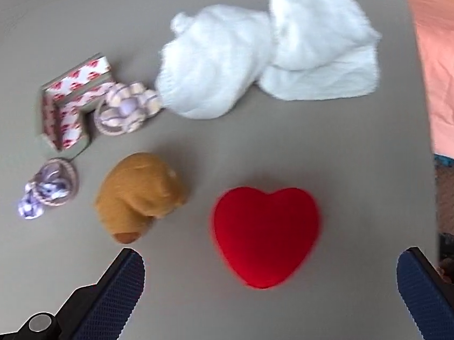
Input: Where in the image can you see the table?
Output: (1, 123)
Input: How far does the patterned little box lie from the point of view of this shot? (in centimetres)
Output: Looks like 20.3 centimetres.
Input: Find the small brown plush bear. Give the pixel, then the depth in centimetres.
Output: (139, 196), 14.3 centimetres
